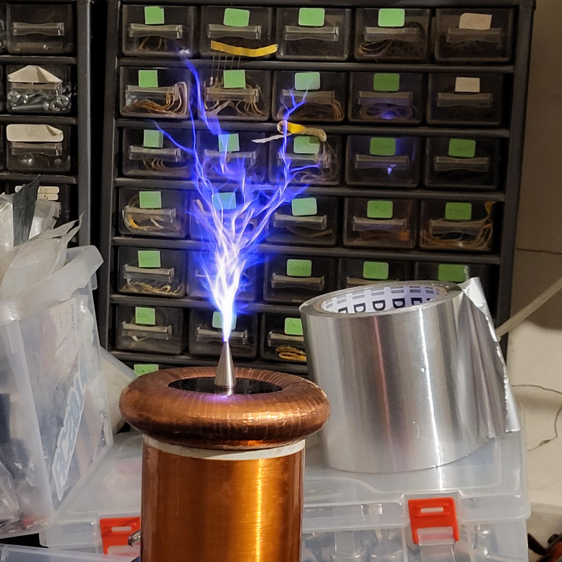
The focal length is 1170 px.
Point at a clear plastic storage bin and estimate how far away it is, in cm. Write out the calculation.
Pixel: (473, 34)
Edges: (434, 35), (511, 33)
Apparent size = sqrt((511 - 434)**2 + (35 - 33)**2) = 77 px
Physical size ~ 5.0 cm
Depth = focal length * physical size / apparent size = 1170 * 5.0 / 77 = 76.0 cm
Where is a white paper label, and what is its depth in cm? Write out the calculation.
Pixel: (33, 133)
Edges: (5, 132), (63, 135)
Apparent size = sqrt((63 - 5)**2 + (135 - 132)**2) = 58 px
Physical size ~ 4.0 cm
Depth = focal length * physical size / apparent size = 1170 * 4.0 / 58 = 80.7 cm
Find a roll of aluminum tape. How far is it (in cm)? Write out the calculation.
Pixel: (405, 374)
Edges: (302, 316), (516, 428)
Apparent size = sqrt((516 - 302)**2 + (428 - 316)**2) = 242 px
Physical size ~ 13.5 cm
Depth = focal length * physical size / apparent size = 1170 * 13.5 / 242 = 65.3 cm
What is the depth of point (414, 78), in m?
0.77
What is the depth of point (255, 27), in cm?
78.0
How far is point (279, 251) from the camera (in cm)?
80.1
